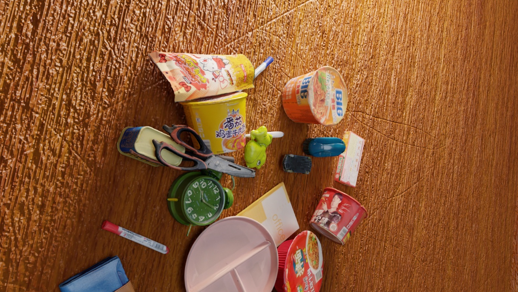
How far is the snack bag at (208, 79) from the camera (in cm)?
77.4
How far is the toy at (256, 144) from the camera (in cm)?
88.9
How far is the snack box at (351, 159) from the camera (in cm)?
113.4
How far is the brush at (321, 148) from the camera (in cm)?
103.2
